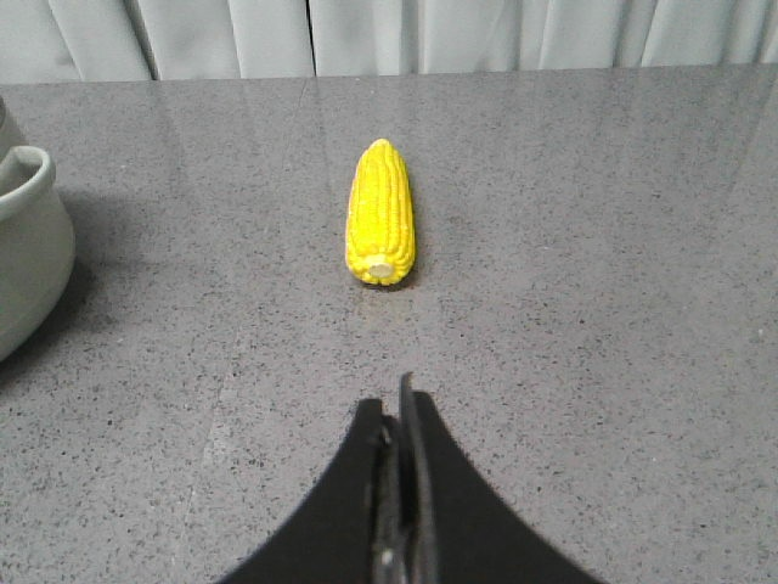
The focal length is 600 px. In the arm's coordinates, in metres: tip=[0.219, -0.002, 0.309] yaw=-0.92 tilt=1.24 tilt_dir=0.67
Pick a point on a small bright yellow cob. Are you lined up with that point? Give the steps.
Small bright yellow cob: pixel (379, 224)
Where the gripper would land if lowered straight down: below the picture
Offset right in the picture ~ -0.019 m
Offset up in the picture ~ 0.291 m
Picture right, in the arm's axes = (cos(yaw), sin(yaw)) = (cos(-0.92), sin(-0.92)) = (0.606, -0.796)
Picture up, in the arm's axes = (-sin(yaw), cos(yaw)) = (0.796, 0.606)
Move = offset right * picture right + offset up * picture up = -0.019 * (0.606, -0.796) + 0.291 * (0.796, 0.606) = (0.220, 0.191) m
Target = tip + move = (0.219, -0.002) + (0.220, 0.191) = (0.439, 0.189) m
Length of the move = sqrt(0.220**2 + 0.191**2) = 0.291 m
Lined up (within 0.02 m)? 0.291 >= 0.02, so no
